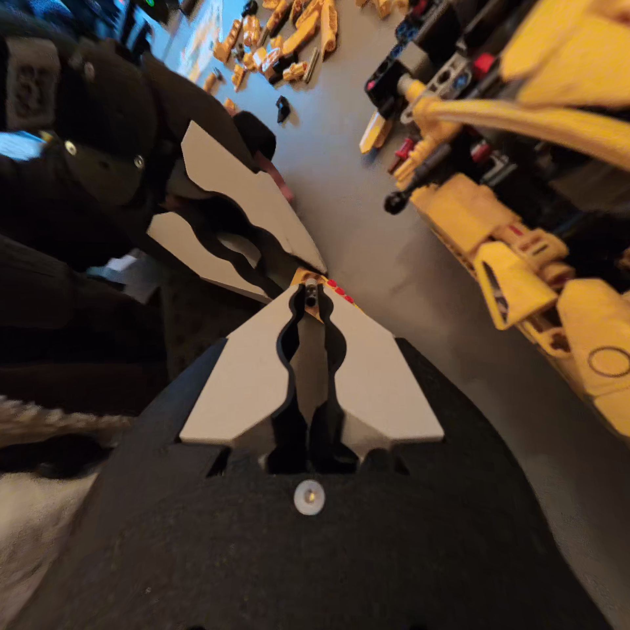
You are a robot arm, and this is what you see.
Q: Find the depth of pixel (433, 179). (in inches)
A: 3.4in
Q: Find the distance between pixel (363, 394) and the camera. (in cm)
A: 7.4cm
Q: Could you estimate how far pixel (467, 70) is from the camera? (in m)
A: 0.101m
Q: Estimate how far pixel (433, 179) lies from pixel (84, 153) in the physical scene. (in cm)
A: 18.1cm
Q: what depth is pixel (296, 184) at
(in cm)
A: 19.7cm
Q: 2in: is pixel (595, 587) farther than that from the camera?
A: yes
